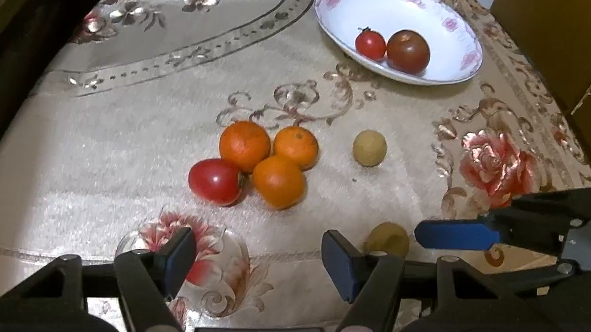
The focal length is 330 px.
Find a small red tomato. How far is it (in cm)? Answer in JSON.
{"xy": [214, 180], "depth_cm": 19.6}
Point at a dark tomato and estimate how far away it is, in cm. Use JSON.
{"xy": [407, 49], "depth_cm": 25.4}
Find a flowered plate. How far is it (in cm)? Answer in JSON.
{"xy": [348, 5], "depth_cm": 33.0}
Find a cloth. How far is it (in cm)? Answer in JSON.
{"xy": [88, 169], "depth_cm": 21.7}
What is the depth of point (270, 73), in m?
0.284
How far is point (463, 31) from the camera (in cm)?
29.4
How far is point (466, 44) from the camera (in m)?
0.287
